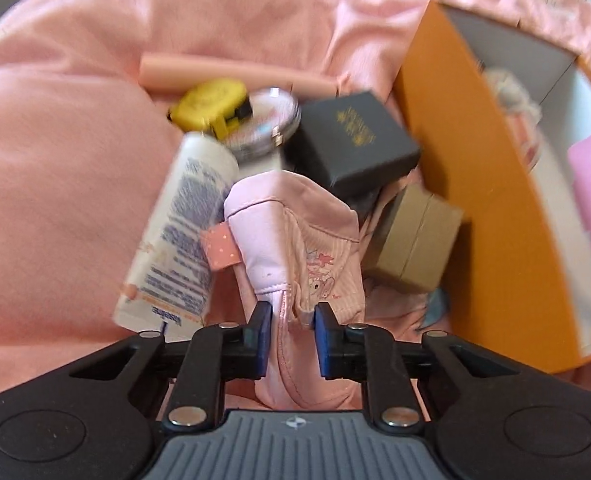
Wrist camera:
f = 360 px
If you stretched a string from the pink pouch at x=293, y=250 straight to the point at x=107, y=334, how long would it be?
~91mm
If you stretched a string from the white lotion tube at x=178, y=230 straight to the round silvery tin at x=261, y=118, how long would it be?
~98mm
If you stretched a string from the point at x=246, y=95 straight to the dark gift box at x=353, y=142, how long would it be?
~80mm
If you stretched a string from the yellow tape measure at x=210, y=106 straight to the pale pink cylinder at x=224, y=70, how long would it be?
~50mm
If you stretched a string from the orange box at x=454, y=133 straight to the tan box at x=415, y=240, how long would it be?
~95mm
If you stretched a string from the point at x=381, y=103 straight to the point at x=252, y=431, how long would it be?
~259mm
